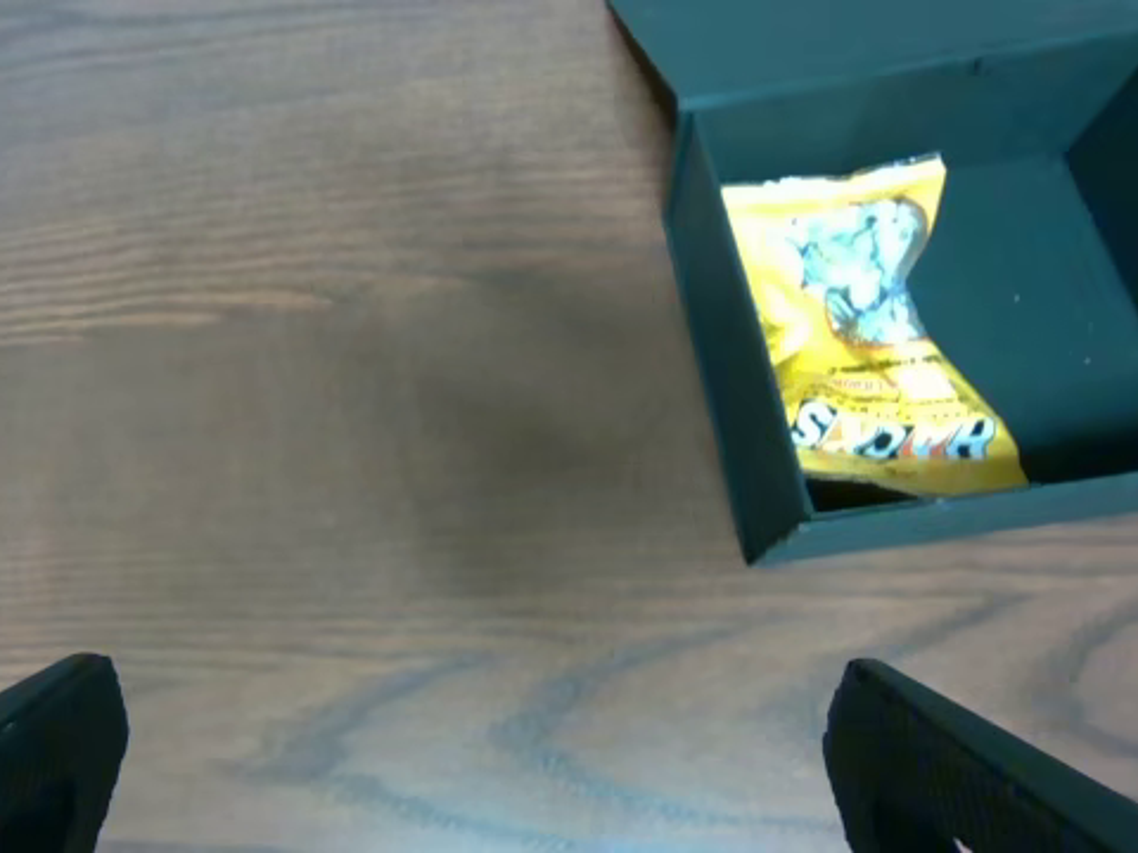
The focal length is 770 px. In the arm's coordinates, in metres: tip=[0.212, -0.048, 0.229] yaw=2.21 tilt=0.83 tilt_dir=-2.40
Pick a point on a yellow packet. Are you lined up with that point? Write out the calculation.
Yellow packet: at (897, 430)
Where the gripper would land if it went straight down: (528, 717)
Offset right in the image ≈ 0.150 m
Offset up in the image ≈ 0.108 m
Image right, in the arm's axes = (cos(yaw), sin(yaw)) = (cos(2.21), sin(2.21)) = (-0.597, 0.803)
Image up, in the arm's axes = (-sin(yaw), cos(yaw)) = (-0.803, -0.597)
Move = offset right * image right + offset up * image up = 0.150 * (-0.597, 0.803) + 0.108 * (-0.803, -0.597) = (-0.176, 0.056) m
New position = tip + move = (0.212, -0.048) + (-0.176, 0.056) = (0.036, 0.008) m
Length of the move = sqrt((-0.176)^2 + 0.056^2) = 0.185 m
Lined up (within 0.02 m)? 0.185 >= 0.02, so no
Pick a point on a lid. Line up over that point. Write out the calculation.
Lid: at (729, 48)
Where the gripper would land if it went straight down: (528, 717)
Offset right in the image ≈ 0.103 m
Offset up in the image ≈ 0.299 m
Image right, in the arm's axes = (cos(yaw), sin(yaw)) = (cos(2.21), sin(2.21)) = (-0.597, 0.803)
Image up, in the arm's axes = (-sin(yaw), cos(yaw)) = (-0.803, -0.597)
Move = offset right * image right + offset up * image up = 0.103 * (-0.597, 0.803) + 0.299 * (-0.803, -0.597) = (-0.302, -0.096) m
New position = tip + move = (0.212, -0.048) + (-0.302, -0.096) = (-0.090, -0.144) m
Length of the move = sqrt((-0.302)^2 + (-0.096)^2) = 0.317 m
Lined up already (within 0.02 m)? 0.317 >= 0.02, so no
